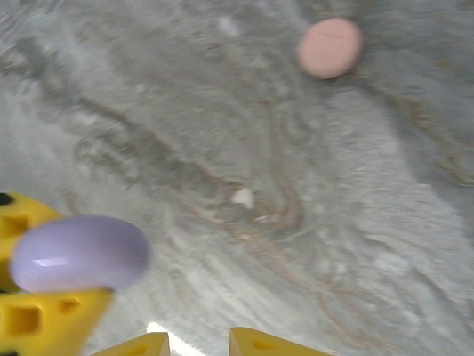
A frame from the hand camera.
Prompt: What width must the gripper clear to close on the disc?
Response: Approx. 5.2 cm

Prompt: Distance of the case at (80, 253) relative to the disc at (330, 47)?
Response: Approx. 27.8 cm

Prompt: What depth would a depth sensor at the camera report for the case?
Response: Approx. 10.5 cm

